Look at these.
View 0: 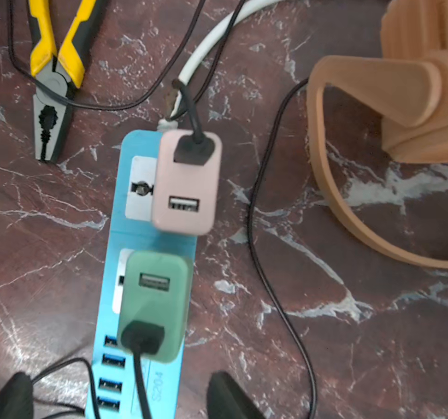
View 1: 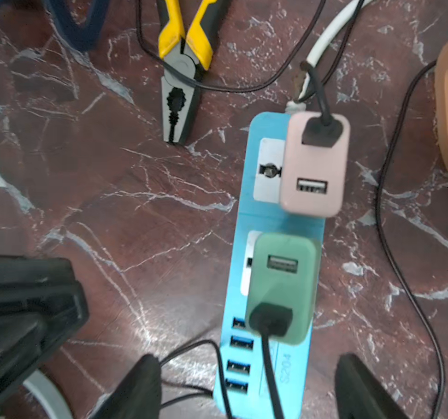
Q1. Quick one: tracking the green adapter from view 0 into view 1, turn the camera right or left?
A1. right

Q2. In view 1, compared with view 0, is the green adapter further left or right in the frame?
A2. right

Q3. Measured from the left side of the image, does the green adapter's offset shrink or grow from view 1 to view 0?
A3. shrink

